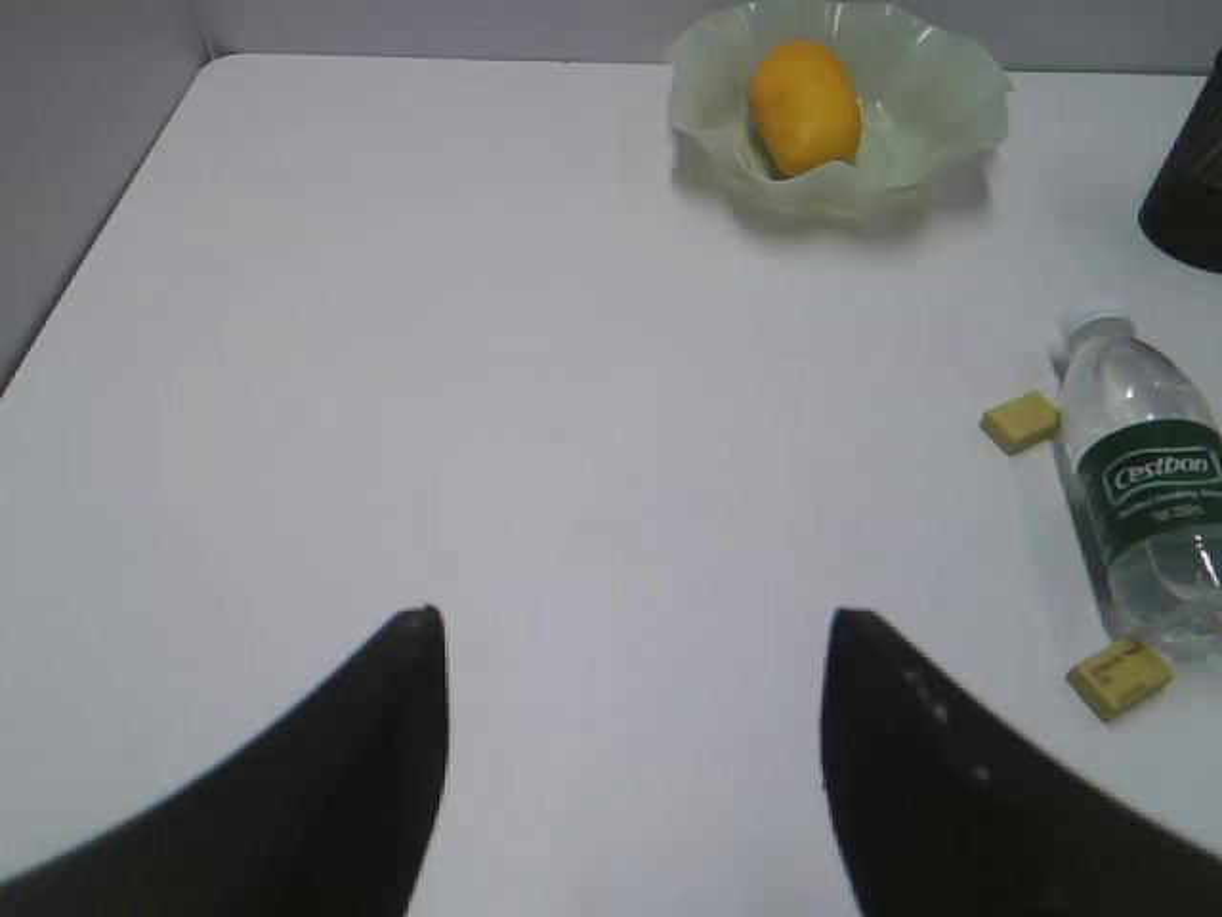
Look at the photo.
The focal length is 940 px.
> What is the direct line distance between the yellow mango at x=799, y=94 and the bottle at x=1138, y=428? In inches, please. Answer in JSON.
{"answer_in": 11.2}
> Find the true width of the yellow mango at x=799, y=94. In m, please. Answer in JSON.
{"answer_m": 0.061}
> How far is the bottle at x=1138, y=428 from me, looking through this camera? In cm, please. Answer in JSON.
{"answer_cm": 39.0}
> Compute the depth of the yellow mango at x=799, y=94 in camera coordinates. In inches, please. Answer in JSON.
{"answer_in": 22.1}
